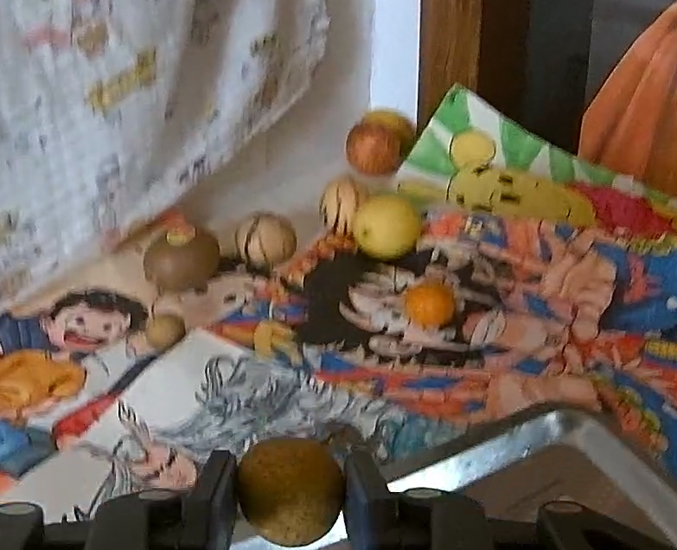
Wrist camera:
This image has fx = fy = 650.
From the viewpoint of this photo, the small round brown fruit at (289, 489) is 135 mm away.
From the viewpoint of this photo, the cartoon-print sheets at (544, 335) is 455 mm away.
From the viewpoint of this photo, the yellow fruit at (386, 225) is 539 mm away.
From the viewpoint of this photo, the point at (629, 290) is 486 mm away.
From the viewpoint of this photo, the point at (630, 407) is 380 mm away.
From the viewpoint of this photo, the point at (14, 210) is 390 mm away.
